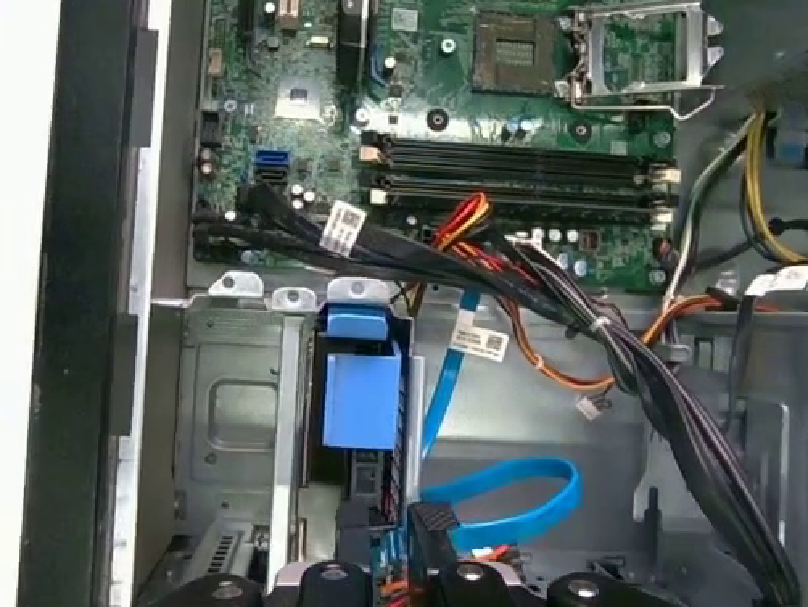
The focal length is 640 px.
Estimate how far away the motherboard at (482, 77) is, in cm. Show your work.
Physical size: about 23.5 cm
Edge pixels: (206, 56), (676, 93)
Apparent size = sqrt((676 - 206)^2 + (93 - 56)^2) = 471 px
Distance from the camera = focal length * physical size / apparent size = 640 * 23.5 / 471 = 31.9 cm
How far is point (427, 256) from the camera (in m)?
0.25
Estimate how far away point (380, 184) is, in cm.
31.0
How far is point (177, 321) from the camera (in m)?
0.32
